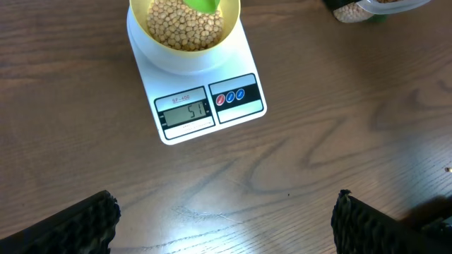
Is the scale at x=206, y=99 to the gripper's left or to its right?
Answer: left
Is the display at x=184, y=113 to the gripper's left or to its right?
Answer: left
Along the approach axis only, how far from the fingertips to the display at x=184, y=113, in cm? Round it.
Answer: 21
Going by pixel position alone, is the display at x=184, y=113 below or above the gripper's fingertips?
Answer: above
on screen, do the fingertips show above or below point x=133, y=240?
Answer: above
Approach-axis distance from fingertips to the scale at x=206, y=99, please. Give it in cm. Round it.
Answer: 22
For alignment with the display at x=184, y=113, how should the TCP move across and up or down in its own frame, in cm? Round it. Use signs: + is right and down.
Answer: (-6, 4)
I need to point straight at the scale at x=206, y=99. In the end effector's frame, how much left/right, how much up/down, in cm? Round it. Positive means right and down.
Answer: (-3, 3)
